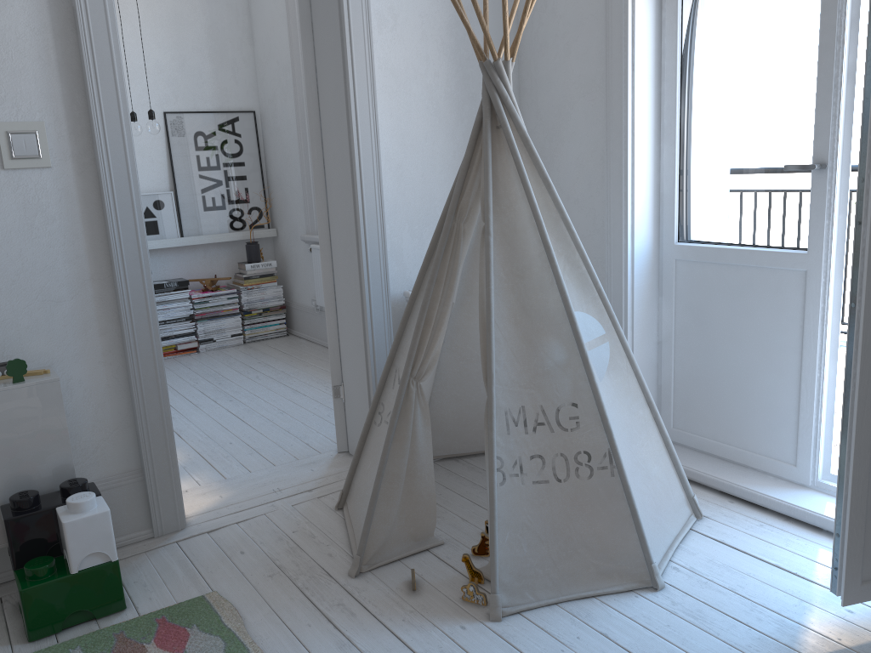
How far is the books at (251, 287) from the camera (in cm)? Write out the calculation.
Edges: (230, 287), (280, 286)
Actual span ≈ 35.9 cm
Span in the image = √((280 - 230)² + (287 - 286)²) = 50 px
Focal length ≈ 750 px
Distance = focal length · actual span / span in the image = 750 · 35.9 / 50 = 538.5 cm
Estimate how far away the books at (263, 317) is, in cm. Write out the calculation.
Edges: (241, 318), (285, 315)
Actual span ≈ 31.9 cm
Span in the image = √((285 - 241)² + (318 - 315)²) = 44 px
Distance = focal length · actual span / span in the image = 750 · 31.9 / 44 = 543.8 cm
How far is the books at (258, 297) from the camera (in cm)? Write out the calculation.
Edges: (239, 299), (283, 294)
Actual span ≈ 31.4 cm
Span in the image = √((283 - 239)² + (299 - 294)²) = 44 px
Distance = focal length · actual span / span in the image = 750 · 31.4 / 44 = 535.2 cm
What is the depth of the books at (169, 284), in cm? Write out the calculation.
Edges: (153, 286), (189, 283)
Actual span ≈ 23.5 cm
Span in the image = √((189 - 153)² + (286 - 283)²) = 36 px
Distance = focal length · actual span / span in the image = 750 · 23.5 / 36 = 489.6 cm
